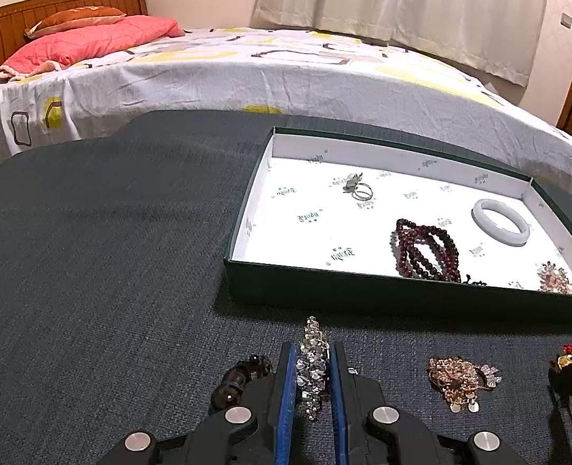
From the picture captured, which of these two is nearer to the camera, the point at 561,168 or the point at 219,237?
the point at 219,237

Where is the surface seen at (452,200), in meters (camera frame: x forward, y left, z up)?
(0.310, -0.173, 0.038)

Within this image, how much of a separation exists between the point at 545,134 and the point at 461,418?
0.604 m

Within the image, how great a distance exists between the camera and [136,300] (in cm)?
18.6

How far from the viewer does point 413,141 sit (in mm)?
483

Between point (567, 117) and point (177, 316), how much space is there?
2.493 metres

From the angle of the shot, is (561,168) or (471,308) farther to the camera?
(561,168)

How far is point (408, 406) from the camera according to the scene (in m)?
0.141

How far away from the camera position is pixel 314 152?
34.1 centimetres

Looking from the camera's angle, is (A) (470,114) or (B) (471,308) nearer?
(B) (471,308)

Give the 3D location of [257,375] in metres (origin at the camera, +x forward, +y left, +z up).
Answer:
(0.145, 0.015, -0.068)

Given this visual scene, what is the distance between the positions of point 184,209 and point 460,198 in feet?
0.913

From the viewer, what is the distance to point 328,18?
1532mm

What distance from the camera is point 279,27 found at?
1641mm

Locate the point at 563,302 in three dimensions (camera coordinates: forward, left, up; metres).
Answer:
(0.166, -0.197, -0.043)

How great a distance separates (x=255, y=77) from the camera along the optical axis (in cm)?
55.1

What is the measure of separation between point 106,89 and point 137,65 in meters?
0.089

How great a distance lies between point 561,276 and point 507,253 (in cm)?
6.0

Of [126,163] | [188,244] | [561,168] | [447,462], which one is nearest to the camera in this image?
[447,462]

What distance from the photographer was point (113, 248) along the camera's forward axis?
222 mm

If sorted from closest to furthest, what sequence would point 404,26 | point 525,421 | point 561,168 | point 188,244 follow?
point 525,421, point 188,244, point 561,168, point 404,26

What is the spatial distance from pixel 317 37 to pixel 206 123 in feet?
3.938

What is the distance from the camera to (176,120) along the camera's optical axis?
0.493 metres
